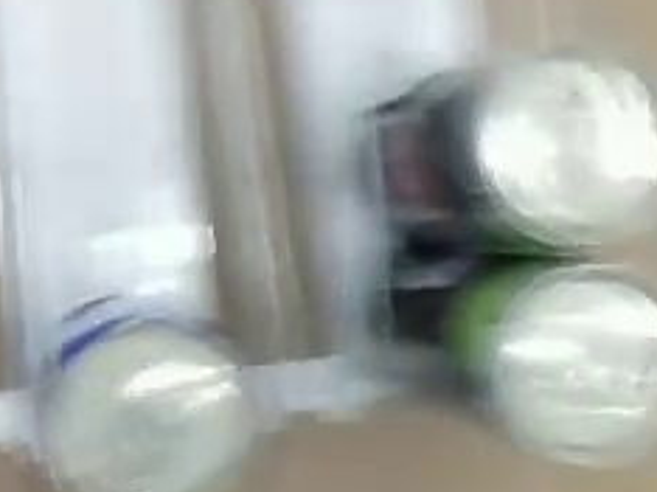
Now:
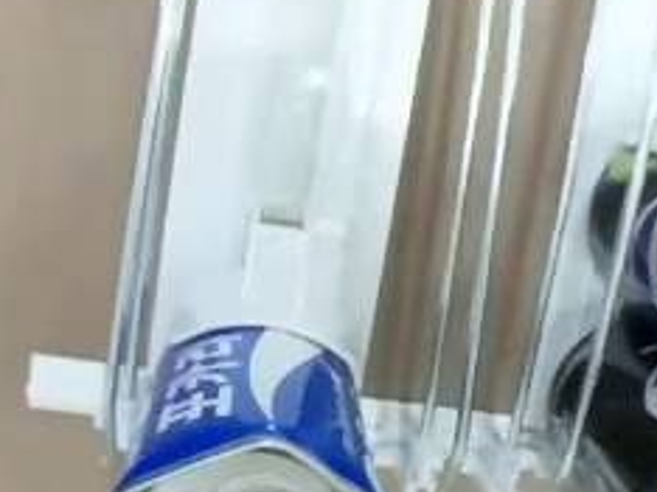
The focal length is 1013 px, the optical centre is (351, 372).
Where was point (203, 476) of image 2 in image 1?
[95, 362]
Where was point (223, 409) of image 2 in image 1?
[99, 325]
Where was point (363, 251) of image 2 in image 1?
[186, 251]
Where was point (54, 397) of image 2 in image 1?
out of view
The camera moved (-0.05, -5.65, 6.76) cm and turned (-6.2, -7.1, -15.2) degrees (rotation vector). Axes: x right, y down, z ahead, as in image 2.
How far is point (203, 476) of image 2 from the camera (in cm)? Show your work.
Match in image 1: (95, 362)
Lens distortion: small
With the camera's turn undone = (95, 362) rotated by (6.2, 7.1, 15.2) degrees = (248, 205)
Disparity in y = 205 − 476 = -271 px
Pixels from centre = 205 − 372 = -167 px
Depth = (focal length × move down − pixels from centre × move ahead) / disparity = (1013 × (-5.65) − (-167) × 6.76) / (-271) = (-5723.45 − (-1128.92)) / (-271) = -4594.53 / (-271) = 17.0 cm
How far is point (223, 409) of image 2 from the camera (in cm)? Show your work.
Match in image 1: (99, 325)
Lens distortion: small
With the camera's turn undone = (99, 325) rotated by (6.2, 7.1, 15.2) degrees = (260, 170)
Disparity in y = 170 − 409 = -239 px
Pixels from centre = 170 − 372 = -202 px
Depth = (focal length × move down − pixels from centre × move ahead) / disparity = (1013 × (-5.65) − (-202) × 6.76) / (-239) = (-5723.45 − (-1365.52)) / (-239) = -4357.93 / (-239) = 18.2 cm
